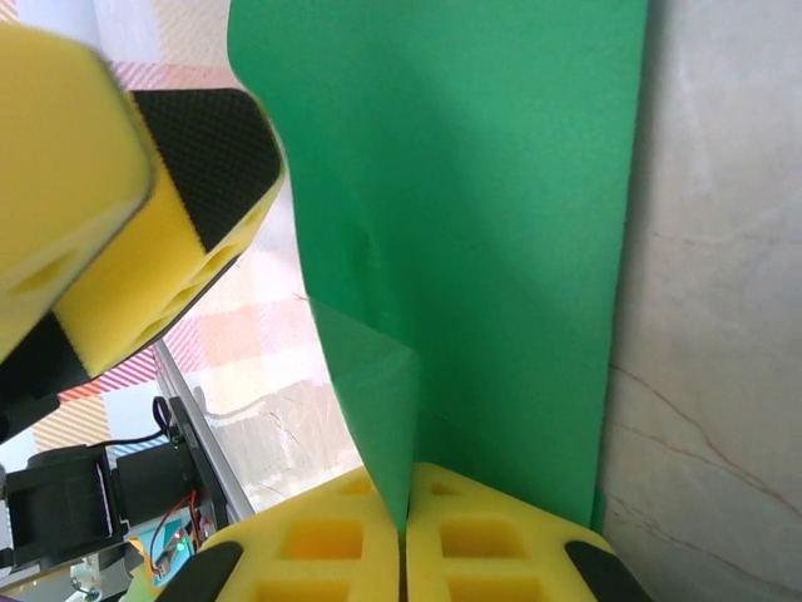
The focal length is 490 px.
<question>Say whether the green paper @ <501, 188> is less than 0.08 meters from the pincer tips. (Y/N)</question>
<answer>Y</answer>
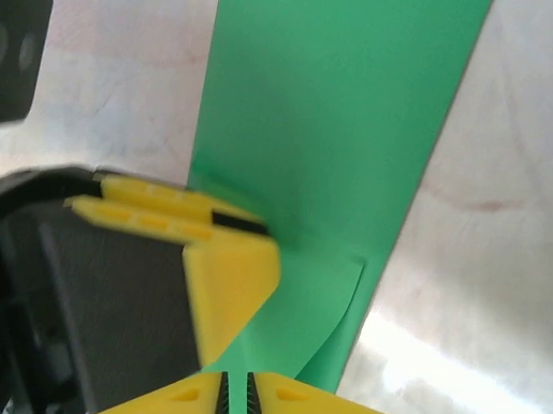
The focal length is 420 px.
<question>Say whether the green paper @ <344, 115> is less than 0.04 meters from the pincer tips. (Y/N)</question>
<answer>N</answer>
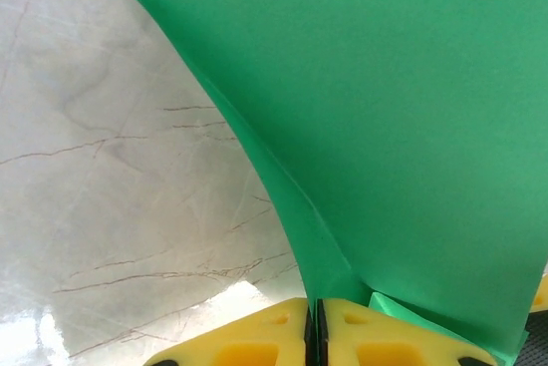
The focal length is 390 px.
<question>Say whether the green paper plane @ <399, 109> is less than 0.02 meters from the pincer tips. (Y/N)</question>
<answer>N</answer>
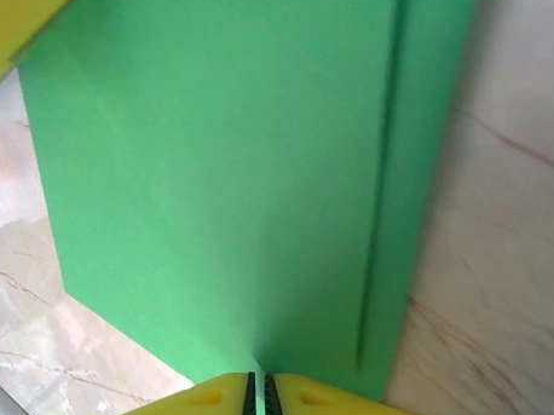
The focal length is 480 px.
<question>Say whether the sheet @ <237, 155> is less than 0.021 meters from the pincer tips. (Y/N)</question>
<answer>N</answer>
